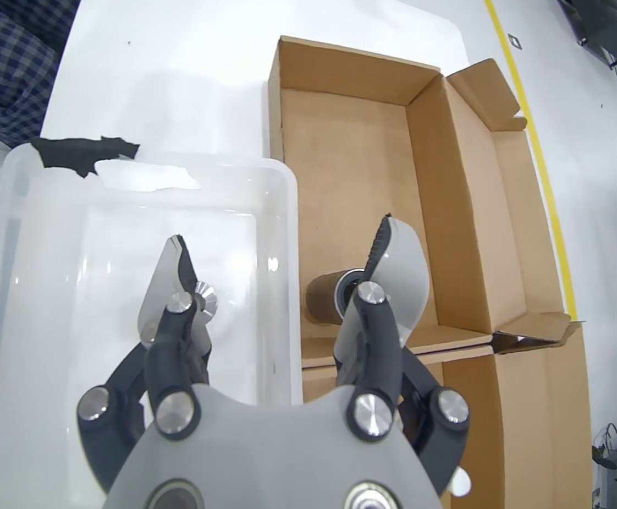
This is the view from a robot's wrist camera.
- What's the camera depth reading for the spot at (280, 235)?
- About 210 mm.
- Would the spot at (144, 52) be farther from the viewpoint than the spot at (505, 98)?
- No
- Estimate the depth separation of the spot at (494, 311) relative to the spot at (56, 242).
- Looks like 80 mm.
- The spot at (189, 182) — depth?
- I'd say 208 mm.
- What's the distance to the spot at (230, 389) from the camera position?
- Roughly 256 mm.
